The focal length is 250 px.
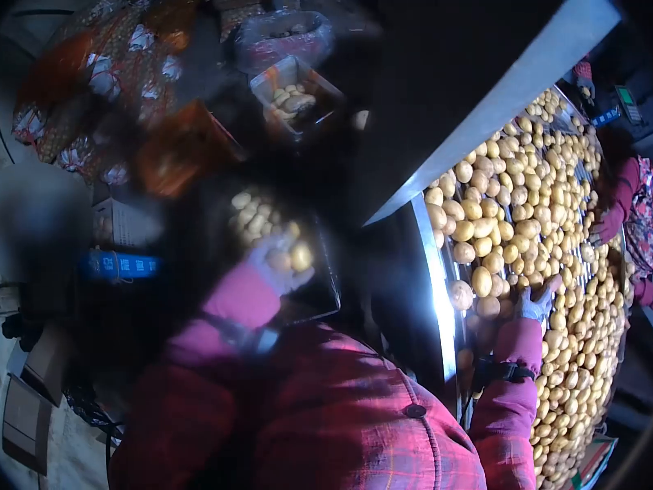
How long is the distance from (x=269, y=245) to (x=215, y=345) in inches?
7.45

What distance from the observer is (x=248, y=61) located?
1093mm

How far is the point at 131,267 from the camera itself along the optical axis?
52.8 centimetres

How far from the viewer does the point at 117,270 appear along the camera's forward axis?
46.2cm

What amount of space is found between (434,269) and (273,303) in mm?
264

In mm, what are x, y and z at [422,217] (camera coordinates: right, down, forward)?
(160, -45, 394)

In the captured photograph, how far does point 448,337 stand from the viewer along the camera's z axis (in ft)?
1.209

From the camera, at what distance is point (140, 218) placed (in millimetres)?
1113

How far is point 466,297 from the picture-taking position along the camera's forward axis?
1.275 ft

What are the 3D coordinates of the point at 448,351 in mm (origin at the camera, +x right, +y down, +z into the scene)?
(211, 181, 368)

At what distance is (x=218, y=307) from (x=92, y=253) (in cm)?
39.0

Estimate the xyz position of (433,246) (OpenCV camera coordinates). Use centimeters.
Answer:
(17.7, 0.3, 38.9)

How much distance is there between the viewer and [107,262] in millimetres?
429

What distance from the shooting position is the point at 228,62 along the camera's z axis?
49.26 inches

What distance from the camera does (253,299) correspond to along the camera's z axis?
1.172ft
